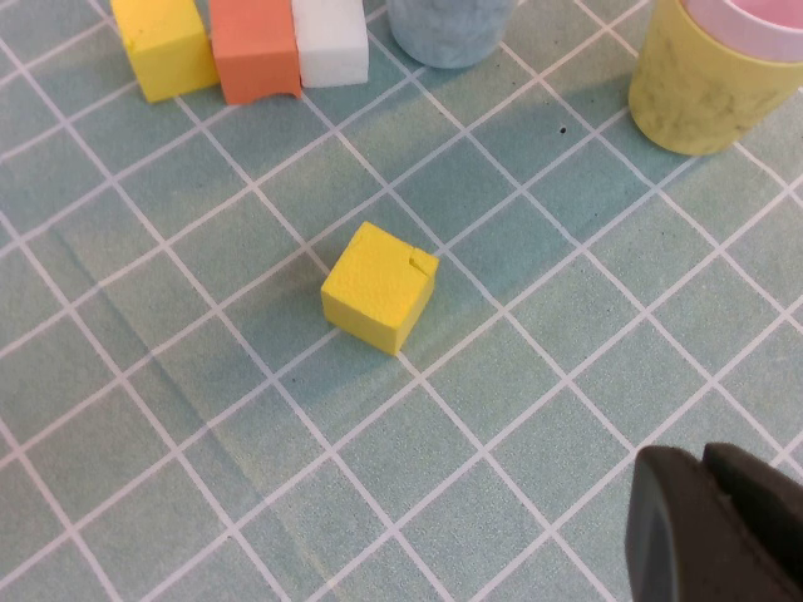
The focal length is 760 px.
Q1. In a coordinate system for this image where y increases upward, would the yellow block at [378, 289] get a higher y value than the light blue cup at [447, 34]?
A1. no

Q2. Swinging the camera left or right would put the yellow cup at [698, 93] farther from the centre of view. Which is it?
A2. left

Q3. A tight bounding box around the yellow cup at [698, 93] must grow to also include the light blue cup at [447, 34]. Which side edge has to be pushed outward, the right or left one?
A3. left

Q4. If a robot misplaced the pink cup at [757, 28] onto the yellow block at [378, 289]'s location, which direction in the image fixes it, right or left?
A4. right

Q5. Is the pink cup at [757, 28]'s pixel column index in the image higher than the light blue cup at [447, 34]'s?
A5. yes

